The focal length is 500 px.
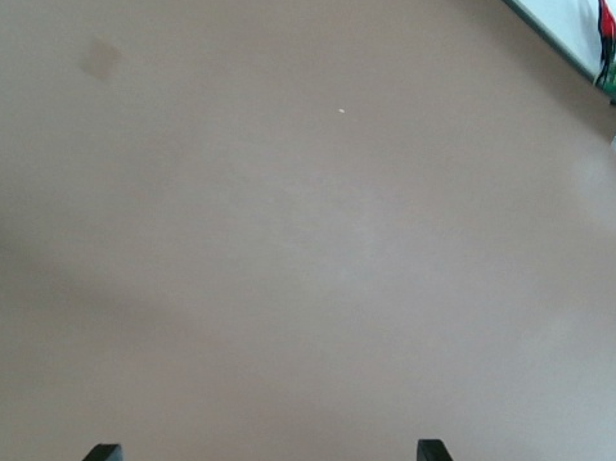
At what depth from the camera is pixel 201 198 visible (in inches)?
17.87

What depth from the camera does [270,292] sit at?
477mm

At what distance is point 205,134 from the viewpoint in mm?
451

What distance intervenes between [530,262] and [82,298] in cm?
46.3

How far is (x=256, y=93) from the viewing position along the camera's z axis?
18.15 inches

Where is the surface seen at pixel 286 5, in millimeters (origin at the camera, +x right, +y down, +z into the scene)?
(-20, -202, 463)

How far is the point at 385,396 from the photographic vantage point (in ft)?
1.699

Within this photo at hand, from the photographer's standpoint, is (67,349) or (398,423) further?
(398,423)

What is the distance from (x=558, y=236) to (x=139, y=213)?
0.449m

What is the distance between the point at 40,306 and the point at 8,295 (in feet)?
0.087

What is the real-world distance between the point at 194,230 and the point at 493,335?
13.55 inches

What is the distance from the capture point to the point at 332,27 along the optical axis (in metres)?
0.476

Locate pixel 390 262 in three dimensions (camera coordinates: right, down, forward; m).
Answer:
(0.084, 0.033, 0.509)

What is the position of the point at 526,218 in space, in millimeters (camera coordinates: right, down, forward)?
(240, -12, 549)

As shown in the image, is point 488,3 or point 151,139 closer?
point 151,139

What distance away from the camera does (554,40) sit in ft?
1.771

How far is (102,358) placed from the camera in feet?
1.439

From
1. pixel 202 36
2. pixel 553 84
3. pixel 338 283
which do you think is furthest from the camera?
pixel 553 84

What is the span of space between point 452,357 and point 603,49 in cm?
37.2

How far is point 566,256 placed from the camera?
0.567 meters

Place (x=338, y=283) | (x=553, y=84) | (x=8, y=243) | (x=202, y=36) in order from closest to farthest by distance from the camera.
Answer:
(x=8, y=243) < (x=202, y=36) < (x=338, y=283) < (x=553, y=84)

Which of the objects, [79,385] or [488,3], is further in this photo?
[488,3]

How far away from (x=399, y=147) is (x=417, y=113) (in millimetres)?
38
